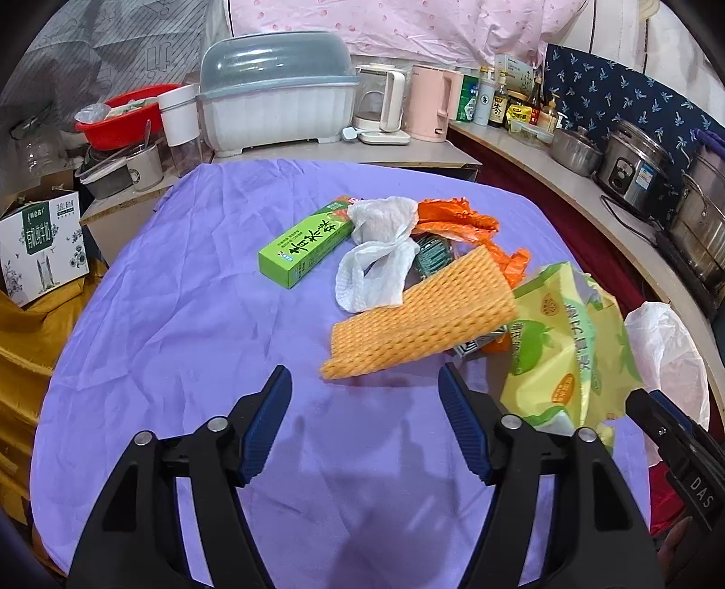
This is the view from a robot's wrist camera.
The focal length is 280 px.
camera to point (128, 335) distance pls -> 19.7 centimeters or so.
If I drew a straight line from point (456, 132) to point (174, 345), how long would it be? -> Just about 91.3 centimeters.
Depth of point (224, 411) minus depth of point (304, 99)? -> My estimate is -33.9 centimeters.
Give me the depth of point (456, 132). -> 75.1 centimeters, roughly.
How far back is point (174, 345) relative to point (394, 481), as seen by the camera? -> About 4.5 centimeters further away.
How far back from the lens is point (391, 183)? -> Maybe 42.2 centimeters.
